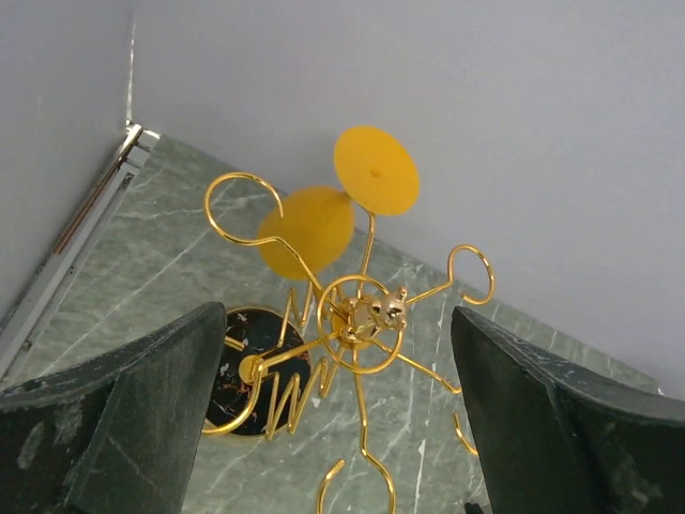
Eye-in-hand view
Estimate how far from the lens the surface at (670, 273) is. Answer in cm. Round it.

57 cm

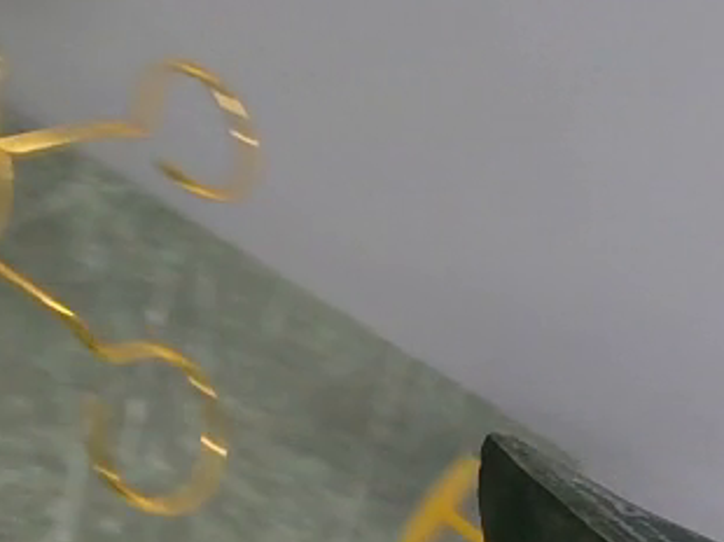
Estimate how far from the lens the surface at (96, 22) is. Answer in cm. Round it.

54 cm

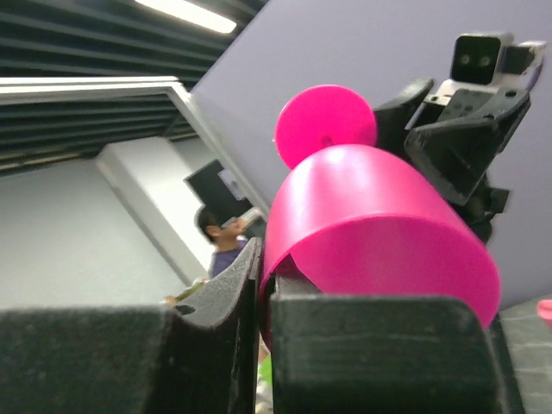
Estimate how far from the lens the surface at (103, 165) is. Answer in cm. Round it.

333 cm

